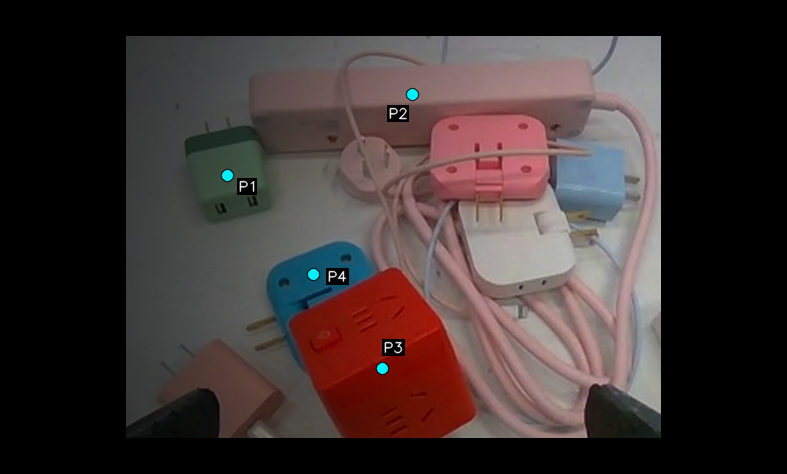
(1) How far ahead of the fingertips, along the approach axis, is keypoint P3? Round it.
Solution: Approximately 7 cm.
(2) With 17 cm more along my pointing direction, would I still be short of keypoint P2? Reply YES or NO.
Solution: YES.
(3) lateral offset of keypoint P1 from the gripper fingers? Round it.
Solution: 11 cm to the left, approximately.
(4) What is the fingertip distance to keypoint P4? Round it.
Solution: It measures 20 cm.
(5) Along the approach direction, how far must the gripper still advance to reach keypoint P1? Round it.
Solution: 20 cm along the approach axis.
